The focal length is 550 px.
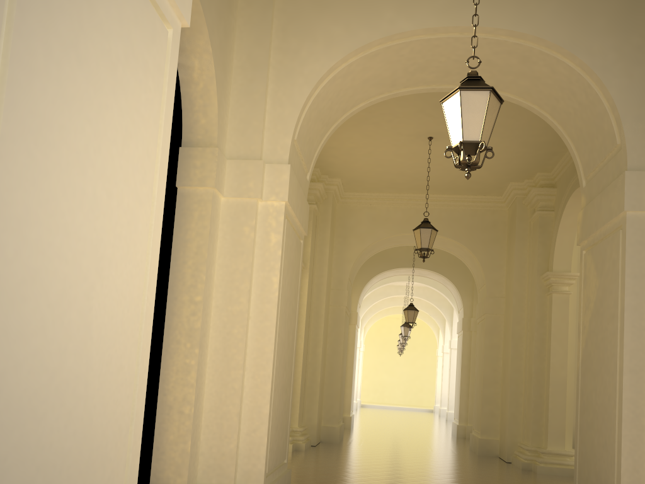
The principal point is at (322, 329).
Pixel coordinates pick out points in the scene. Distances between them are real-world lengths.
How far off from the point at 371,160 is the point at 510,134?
307cm

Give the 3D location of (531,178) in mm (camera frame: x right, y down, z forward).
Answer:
(4873, -3520, 12834)

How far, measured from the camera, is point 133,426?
2811mm

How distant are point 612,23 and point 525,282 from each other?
768 centimetres

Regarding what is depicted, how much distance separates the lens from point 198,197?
587 cm

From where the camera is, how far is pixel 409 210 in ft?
47.9

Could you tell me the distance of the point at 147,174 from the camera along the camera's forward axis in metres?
2.80

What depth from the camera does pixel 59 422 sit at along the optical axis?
7.12ft

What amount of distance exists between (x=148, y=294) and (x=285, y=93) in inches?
168

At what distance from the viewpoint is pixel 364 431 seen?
59.8 feet

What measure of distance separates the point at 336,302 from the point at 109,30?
12282mm

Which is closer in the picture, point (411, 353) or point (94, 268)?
point (94, 268)

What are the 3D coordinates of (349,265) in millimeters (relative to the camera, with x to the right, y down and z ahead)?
(711, -1711, 14656)

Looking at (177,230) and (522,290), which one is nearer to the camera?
(177,230)

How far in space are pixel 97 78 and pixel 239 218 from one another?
150 inches

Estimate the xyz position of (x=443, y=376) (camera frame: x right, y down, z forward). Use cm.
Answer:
(679, 262, 3106)

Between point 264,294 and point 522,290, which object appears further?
point 522,290

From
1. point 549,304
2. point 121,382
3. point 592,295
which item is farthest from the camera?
point 549,304

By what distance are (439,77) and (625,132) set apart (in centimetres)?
246

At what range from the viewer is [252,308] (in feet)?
20.0

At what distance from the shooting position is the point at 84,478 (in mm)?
2369

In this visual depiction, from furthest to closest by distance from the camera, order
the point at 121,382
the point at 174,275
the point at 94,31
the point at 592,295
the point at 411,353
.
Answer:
1. the point at 411,353
2. the point at 592,295
3. the point at 174,275
4. the point at 121,382
5. the point at 94,31

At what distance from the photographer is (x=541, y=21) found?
19.7ft
